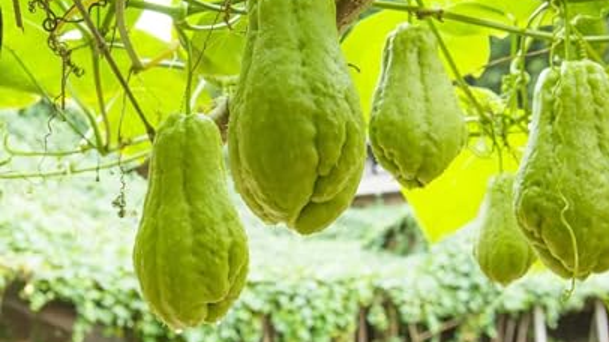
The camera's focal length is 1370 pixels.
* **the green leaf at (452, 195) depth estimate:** 0.84 m.
